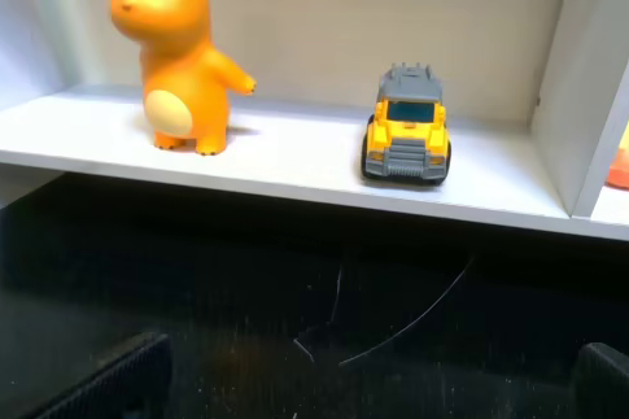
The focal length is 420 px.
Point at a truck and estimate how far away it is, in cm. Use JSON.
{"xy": [406, 123], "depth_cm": 28.9}
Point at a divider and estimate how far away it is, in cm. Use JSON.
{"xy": [599, 105], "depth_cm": 26.2}
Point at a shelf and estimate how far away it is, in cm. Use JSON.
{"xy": [270, 164], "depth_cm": 33.7}
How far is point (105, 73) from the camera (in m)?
0.510
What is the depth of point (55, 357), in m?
0.282
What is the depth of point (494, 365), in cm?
28.8
